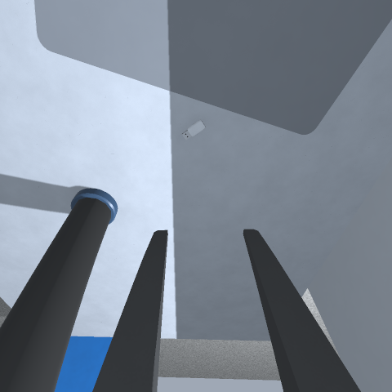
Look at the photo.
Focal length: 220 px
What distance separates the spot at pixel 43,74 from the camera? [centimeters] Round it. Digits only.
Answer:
30
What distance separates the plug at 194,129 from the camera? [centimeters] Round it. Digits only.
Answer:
35
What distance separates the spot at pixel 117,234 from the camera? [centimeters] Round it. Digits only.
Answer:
51
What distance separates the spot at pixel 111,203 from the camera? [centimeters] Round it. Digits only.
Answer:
43
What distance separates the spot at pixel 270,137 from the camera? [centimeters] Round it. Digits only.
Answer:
38
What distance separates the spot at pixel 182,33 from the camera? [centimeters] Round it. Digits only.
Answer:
28
